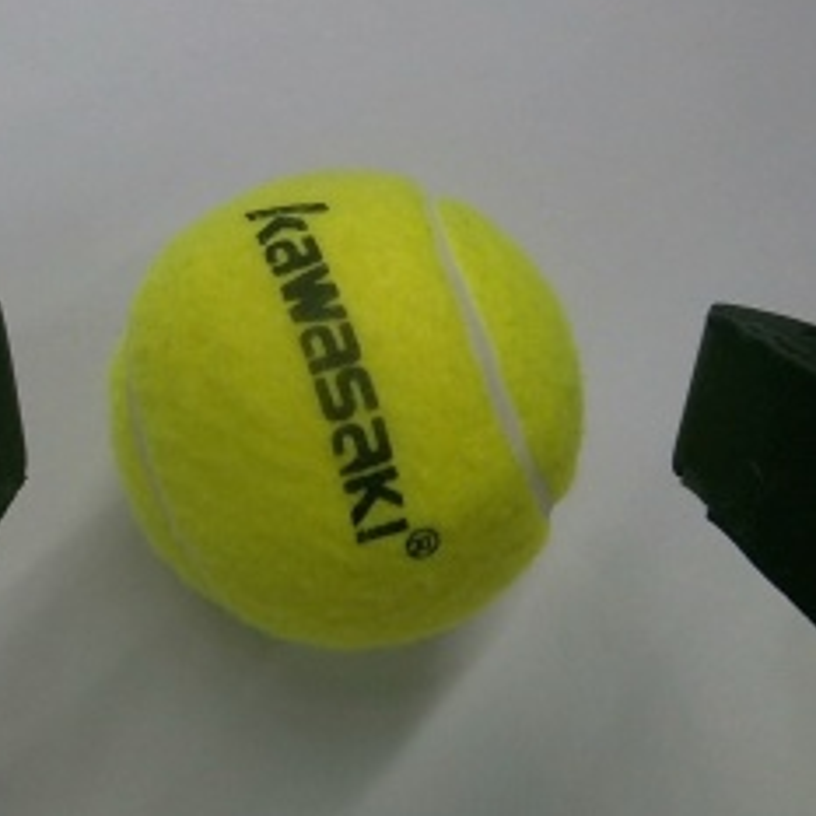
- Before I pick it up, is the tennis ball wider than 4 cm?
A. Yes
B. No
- A
